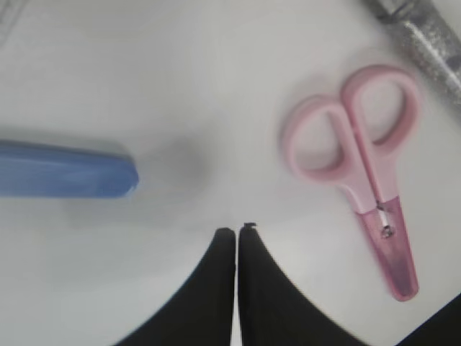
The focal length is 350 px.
[request] Is the gripper lined up with the silver glitter glue pen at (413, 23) to within 4 centimeters?
[reply] No.
[request] What two moves in the plane perpendicular to the gripper's axis would put the TCP in line with the pink scissors? Use a full sentence.
[reply] The lateral and vertical move bringing the gripper in line with the pink scissors is 5.0 centimeters to the right and 1.8 centimeters up.
[request] Advance the TCP 1 centimeter along its approach direction: would it remain short of the pink scissors?
[reply] Yes.
[request] Checking: how far is the silver glitter glue pen from my camera right now? Use a full sentence.
[reply] From the viewpoint of this photo, the silver glitter glue pen is 11.0 centimeters away.
